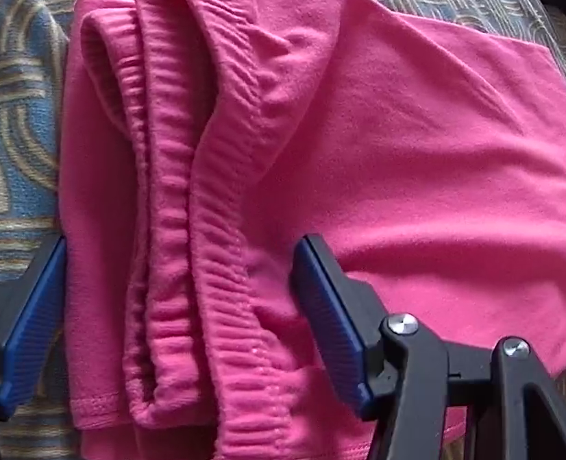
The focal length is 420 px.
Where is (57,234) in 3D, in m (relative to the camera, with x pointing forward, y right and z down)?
(0.101, -0.059, 0.003)

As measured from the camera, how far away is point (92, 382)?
0.094 meters

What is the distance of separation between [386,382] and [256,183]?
0.213ft

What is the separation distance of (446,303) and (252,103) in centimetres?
9.9

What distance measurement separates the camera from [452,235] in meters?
0.147

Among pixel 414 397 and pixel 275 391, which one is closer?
pixel 414 397

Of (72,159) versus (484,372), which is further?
(72,159)

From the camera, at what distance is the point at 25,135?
0.355 feet

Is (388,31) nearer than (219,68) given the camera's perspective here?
No

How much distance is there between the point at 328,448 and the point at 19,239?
10.2 cm

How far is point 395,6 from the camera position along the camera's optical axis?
199 millimetres

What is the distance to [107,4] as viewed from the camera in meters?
0.113

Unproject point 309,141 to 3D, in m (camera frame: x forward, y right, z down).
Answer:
(0.130, 0.009, -0.027)

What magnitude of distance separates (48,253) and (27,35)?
0.079 meters

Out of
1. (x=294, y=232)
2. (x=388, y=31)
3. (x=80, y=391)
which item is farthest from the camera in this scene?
(x=388, y=31)

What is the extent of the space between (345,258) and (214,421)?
0.203ft

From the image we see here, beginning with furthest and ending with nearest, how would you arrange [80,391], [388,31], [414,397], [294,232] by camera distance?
[388,31] → [294,232] → [80,391] → [414,397]

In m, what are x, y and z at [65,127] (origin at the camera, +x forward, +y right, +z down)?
(0.108, -0.063, -0.028)

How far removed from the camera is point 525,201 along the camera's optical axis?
0.175 metres

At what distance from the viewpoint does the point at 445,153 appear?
0.159m

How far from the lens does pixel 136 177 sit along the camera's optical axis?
0.358ft

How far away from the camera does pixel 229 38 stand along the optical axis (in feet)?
0.361
